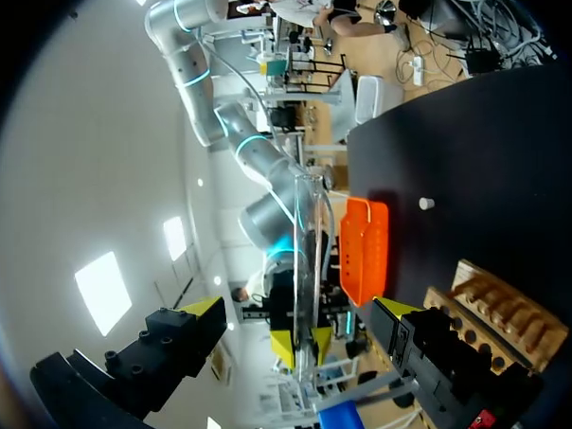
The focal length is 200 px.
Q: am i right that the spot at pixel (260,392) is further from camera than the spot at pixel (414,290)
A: yep
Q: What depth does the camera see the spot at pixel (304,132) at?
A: around 460 cm
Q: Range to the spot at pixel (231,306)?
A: around 545 cm
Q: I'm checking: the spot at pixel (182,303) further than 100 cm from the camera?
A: yep
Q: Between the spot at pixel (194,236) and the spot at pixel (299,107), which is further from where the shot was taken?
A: the spot at pixel (299,107)
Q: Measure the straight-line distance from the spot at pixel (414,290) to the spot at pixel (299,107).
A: around 517 cm
